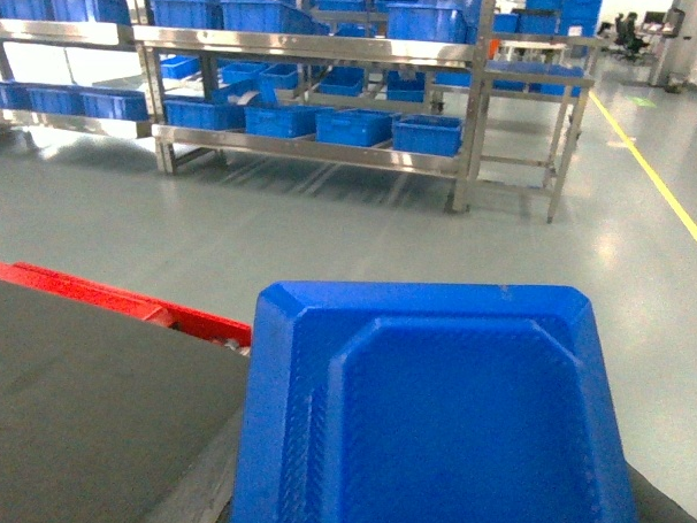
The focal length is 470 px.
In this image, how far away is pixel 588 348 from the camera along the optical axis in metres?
0.066

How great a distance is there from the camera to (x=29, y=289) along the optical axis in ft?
1.654

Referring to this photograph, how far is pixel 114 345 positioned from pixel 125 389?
0.062 meters

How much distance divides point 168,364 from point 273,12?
2471mm

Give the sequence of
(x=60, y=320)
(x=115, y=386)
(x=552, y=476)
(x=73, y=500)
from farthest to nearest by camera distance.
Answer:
(x=60, y=320) → (x=115, y=386) → (x=73, y=500) → (x=552, y=476)

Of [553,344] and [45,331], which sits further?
[45,331]

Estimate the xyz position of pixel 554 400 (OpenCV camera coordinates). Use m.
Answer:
(0.028, 0.019, 0.063)

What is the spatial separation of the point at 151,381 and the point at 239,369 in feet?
0.238

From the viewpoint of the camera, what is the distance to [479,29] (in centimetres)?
228.1

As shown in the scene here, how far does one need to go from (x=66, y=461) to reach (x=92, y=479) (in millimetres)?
27

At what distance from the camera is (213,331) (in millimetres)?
470

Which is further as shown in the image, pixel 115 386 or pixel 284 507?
pixel 115 386

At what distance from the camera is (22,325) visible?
45.0 cm

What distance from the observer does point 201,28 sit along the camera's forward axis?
2.606 m

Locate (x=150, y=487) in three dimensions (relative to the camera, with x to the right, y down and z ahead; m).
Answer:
(-0.133, 0.153, 0.312)

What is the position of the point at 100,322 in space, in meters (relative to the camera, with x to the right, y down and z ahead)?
(-0.240, 0.059, 0.456)

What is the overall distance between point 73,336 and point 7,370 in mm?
56

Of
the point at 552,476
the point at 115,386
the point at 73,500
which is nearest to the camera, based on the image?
the point at 552,476

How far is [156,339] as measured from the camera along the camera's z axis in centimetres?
43.7

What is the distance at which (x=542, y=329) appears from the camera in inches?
2.53

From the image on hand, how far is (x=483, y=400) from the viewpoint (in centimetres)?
6.4
